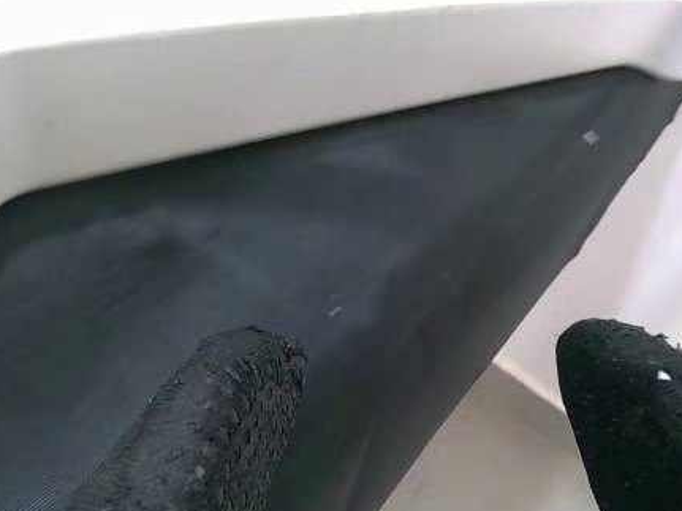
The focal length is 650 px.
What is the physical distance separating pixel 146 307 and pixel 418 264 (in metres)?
0.07

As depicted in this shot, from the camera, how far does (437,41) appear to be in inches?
8.78

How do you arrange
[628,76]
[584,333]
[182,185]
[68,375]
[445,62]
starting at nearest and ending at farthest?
[584,333]
[68,375]
[182,185]
[445,62]
[628,76]

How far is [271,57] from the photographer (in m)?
0.18

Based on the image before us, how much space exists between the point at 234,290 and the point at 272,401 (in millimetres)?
71

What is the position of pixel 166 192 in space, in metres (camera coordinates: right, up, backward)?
(-0.044, 0.016, -0.170)

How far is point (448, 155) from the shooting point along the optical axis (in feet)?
0.73

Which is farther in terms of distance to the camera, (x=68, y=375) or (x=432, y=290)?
(x=432, y=290)

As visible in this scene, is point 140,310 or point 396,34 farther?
point 396,34

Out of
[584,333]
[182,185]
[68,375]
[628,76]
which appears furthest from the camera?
[628,76]

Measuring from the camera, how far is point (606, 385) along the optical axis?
8.2cm

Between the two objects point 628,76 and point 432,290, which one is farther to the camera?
point 628,76

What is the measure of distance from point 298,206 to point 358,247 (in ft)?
0.07

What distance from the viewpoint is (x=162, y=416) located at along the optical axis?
67 millimetres

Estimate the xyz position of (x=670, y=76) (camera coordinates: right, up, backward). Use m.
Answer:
(0.166, 0.090, -0.323)

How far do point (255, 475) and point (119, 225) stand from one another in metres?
0.10

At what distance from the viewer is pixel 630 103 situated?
30.2 cm

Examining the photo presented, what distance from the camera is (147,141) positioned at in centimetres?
17.2

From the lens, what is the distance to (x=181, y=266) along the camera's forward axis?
0.503 feet

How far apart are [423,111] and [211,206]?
0.328 ft

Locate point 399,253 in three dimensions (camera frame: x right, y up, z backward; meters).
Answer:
(0.016, 0.000, -0.181)

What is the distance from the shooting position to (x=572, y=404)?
0.303 ft

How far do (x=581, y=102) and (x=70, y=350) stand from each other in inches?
9.30
